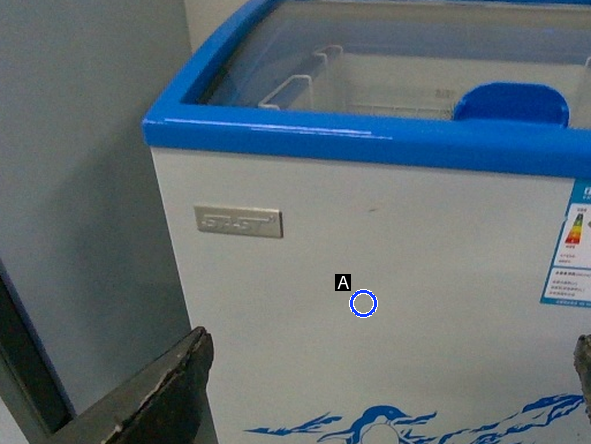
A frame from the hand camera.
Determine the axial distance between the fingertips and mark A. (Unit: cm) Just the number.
23.4
